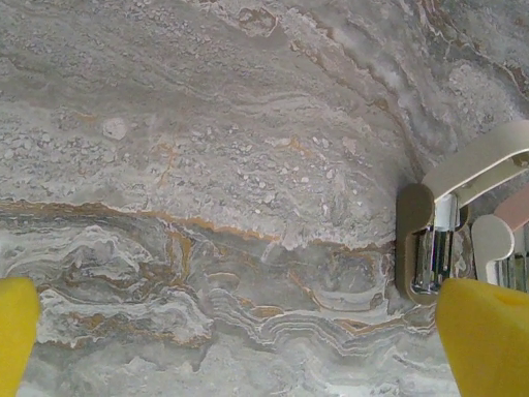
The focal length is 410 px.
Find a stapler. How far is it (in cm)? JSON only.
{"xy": [431, 206], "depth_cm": 20.9}
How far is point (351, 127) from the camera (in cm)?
22.8
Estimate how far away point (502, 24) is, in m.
0.278
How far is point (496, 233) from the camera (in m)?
0.231
